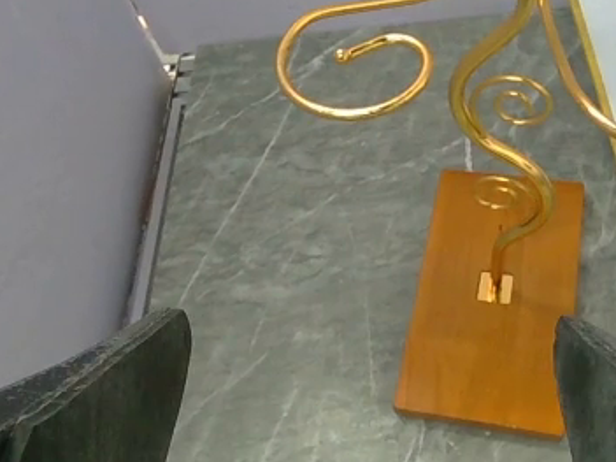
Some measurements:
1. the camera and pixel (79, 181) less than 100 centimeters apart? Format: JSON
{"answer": true}
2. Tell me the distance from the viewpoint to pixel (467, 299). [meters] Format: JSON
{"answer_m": 0.514}
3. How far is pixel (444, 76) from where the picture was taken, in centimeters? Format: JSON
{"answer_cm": 66.2}
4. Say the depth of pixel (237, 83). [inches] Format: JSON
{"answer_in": 28.1}
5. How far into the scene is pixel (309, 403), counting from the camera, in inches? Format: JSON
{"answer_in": 20.5}
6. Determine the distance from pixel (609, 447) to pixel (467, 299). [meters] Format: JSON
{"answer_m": 0.411}
